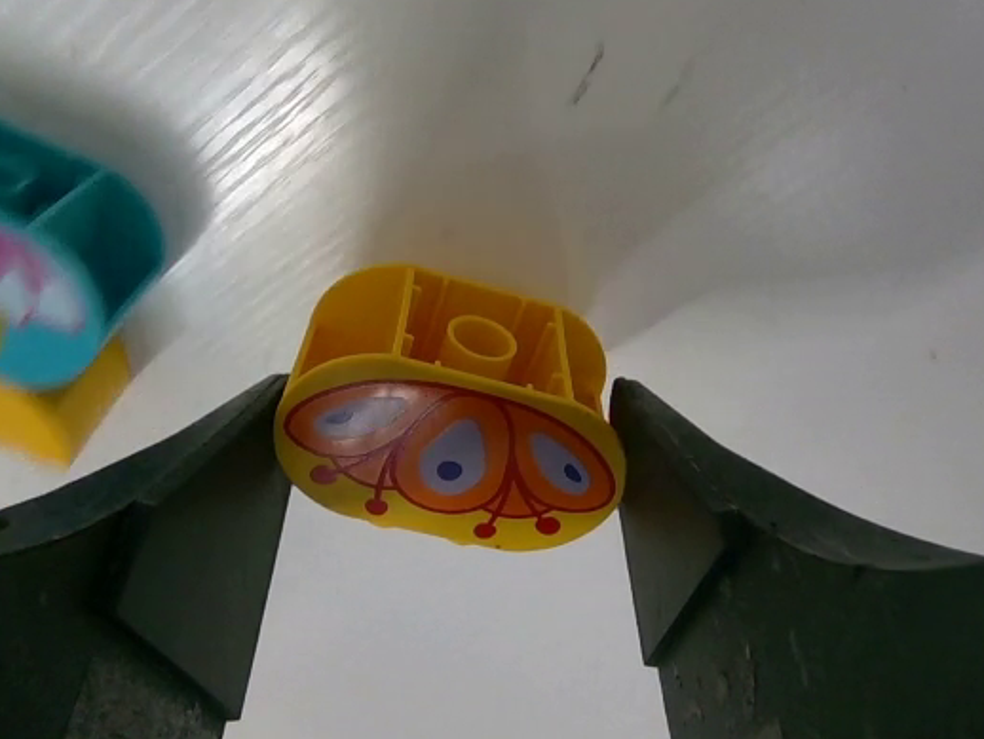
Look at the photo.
Operator: Relative to the teal round-topped plastic brick seen at <6, 249>, tell me if the yellow round-topped plastic brick seen at <437, 415> is right or left in the image.
Robot: Right
Operator: Is the yellow round-topped plastic brick seen at <437, 415> less than 0.04 metres wide from edge to edge?
Robot: Nope
Operator: With respect to the picture, does the yellow round-topped plastic brick seen at <437, 415> head down or up to reach the teal round-topped plastic brick seen at <6, 249>?
Robot: Up
